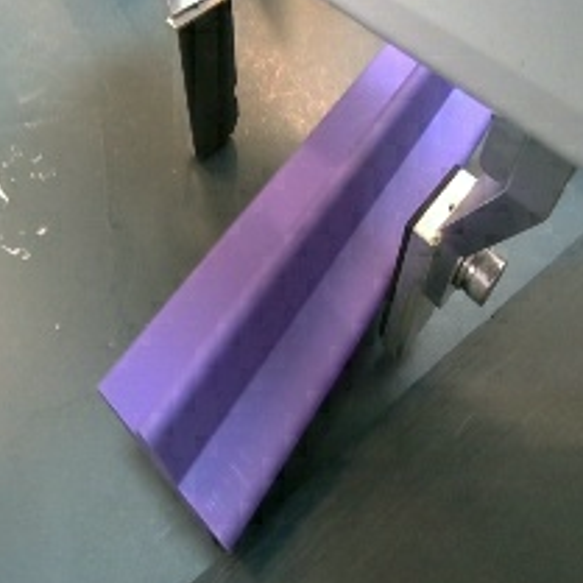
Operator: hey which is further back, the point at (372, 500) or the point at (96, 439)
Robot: the point at (96, 439)
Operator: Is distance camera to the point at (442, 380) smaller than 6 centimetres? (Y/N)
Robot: N
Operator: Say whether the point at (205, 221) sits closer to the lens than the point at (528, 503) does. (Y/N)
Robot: N
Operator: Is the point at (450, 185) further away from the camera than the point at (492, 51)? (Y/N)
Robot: Y
